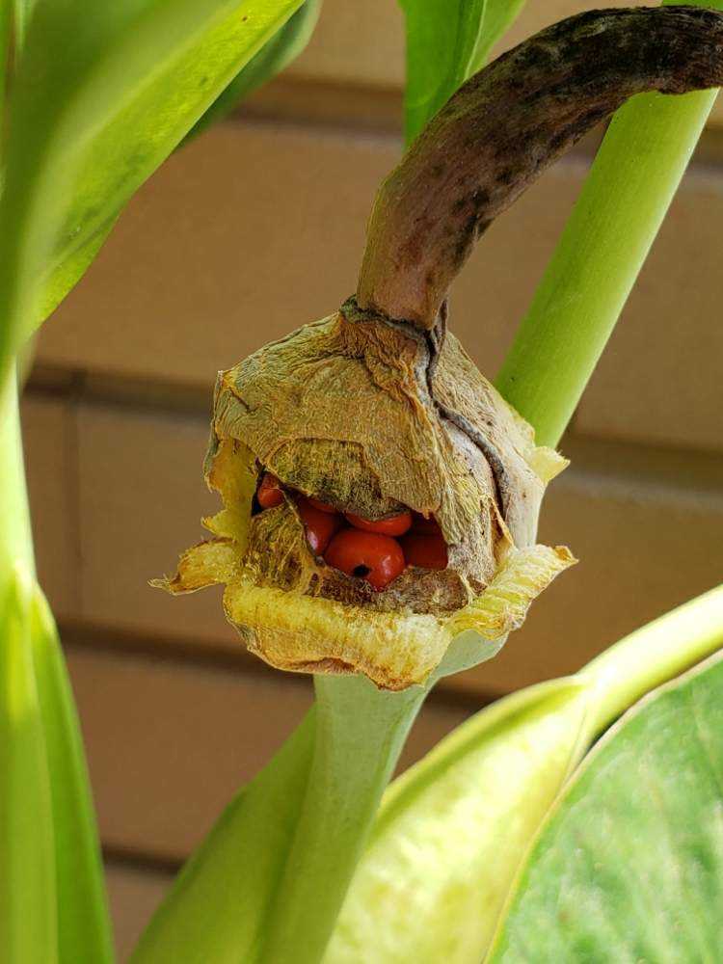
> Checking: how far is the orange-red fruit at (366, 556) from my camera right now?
20.6 cm.
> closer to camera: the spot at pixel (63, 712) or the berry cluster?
The berry cluster.
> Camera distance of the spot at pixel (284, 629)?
20.5 cm.
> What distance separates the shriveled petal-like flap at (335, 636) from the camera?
20.3 cm.
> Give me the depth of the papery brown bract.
20.2 cm.
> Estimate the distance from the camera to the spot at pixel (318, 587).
20.5 cm.
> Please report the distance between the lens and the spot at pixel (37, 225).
17.5 cm.
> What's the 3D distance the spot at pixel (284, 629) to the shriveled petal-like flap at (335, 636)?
0.7 cm.
